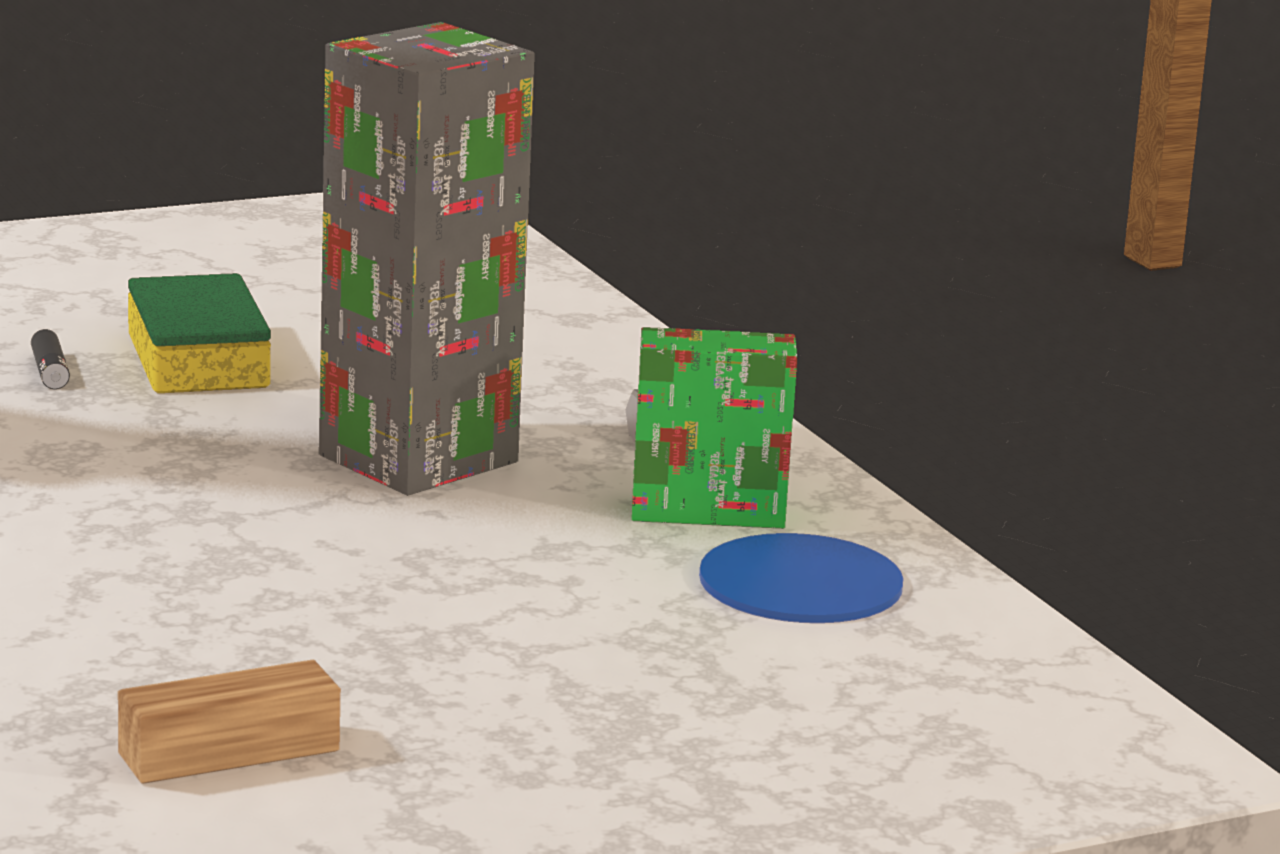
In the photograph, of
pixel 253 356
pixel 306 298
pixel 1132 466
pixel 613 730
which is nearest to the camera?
pixel 613 730

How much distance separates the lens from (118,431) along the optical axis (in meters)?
1.651

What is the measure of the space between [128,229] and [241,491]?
1.290ft

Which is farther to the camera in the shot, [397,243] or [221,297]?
[221,297]

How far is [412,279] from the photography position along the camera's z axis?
1554 millimetres

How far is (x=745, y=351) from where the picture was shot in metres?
1.551

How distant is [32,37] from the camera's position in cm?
479.1

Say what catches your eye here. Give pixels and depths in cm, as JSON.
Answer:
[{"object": "sponge", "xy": [199, 333], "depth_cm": 169.4}, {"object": "box", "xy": [424, 254], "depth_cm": 155.4}]

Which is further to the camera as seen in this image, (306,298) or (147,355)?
(306,298)

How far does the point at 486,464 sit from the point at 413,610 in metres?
0.163

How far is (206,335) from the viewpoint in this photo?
169.5cm

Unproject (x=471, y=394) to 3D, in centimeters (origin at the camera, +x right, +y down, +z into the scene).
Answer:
(-7.9, -1.5, 160.2)

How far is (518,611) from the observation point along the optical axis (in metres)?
1.478

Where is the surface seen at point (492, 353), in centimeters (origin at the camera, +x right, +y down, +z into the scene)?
(-6.9, -3.4, 160.4)

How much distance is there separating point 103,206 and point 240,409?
2.461 meters

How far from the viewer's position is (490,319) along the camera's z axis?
62.86 inches

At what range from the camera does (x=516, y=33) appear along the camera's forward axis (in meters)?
4.943

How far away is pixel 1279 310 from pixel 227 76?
4.960 feet
